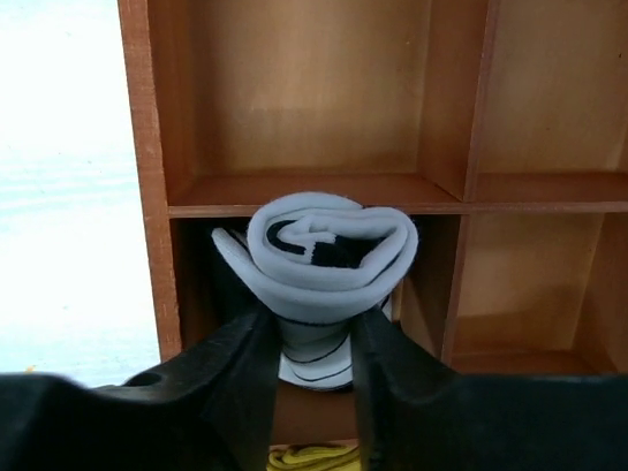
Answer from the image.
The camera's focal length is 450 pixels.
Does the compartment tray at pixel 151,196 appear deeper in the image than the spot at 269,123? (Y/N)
N
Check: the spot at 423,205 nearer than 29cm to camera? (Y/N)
Y
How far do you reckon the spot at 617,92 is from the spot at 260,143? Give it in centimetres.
13.5cm
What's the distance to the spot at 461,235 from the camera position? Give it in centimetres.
13.2cm
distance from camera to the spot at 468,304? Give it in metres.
0.193m
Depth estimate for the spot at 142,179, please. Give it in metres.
0.119m
